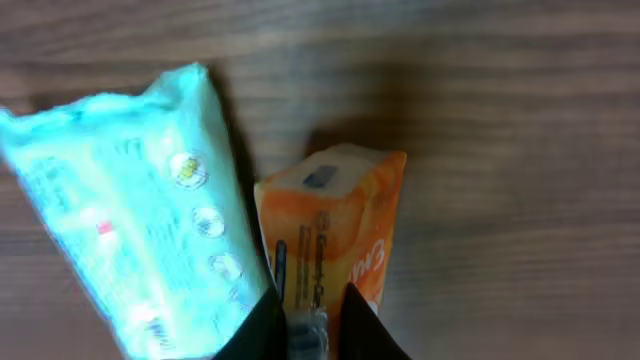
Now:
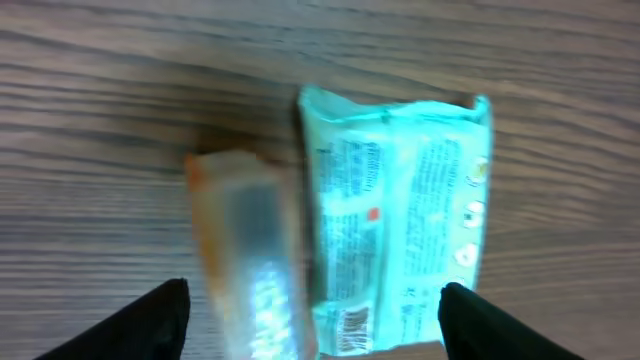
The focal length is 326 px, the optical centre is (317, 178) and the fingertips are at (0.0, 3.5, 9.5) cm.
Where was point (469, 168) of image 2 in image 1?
[172, 169]
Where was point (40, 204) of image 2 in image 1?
out of view
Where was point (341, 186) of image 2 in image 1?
[51, 203]
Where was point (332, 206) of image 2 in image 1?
[59, 223]
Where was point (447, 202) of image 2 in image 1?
[168, 211]
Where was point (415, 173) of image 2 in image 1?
[113, 182]
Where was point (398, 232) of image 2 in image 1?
[137, 247]
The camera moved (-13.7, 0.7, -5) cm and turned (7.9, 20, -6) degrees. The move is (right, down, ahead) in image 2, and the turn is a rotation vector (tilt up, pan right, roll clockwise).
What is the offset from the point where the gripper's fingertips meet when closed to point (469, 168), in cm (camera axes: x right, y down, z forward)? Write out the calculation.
Match in image 1: (172, 169)
Lens distortion: small
Without the rotation = (172, 169) rotated by (-7.9, -20, 6) degrees = (2, 192)
Disparity in x = 2 - 469 = -467 px
Pixels from centre = 2 - 317 = -315 px
Depth = (focal length * move right - pixels from centre * move ahead) / disparity = (326 * (-13.7) - (-315) * (-5)) / (-467) = (-4466.2 - 1575) / (-467) = -6041.2 / (-467) = 12.9 cm
Right of the camera = (x - centre x) * depth / focal length = (469 - 317) * 12.9 / 326 = 6.0 cm
Down from the camera = (y - centre y) * depth / focal length = (168 - 178) * 12.9 / 326 = -0.4 cm
Offset = (right, down, depth) - fingertips = (6.0, -0.4, 12.9) - (0.0, 3.5, 9.5) = (6.0, -3.9, 3.4) cm
Is that point where the fingertips would close? no
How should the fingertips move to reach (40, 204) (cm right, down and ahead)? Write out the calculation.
Match in image 1: out of view, so can't triangulate
Depth ~ 12.4 cm
Right of the camera ~ -10.7 cm
Down from the camera ~ 1.0 cm
Offset = (right, down, depth) - fingertips = (-10.7, 1.0, 12.4) - (0.0, 3.5, 9.5) = (-10.7, -2.5, 2.9) cm
Is that point where the fingertips would close? no
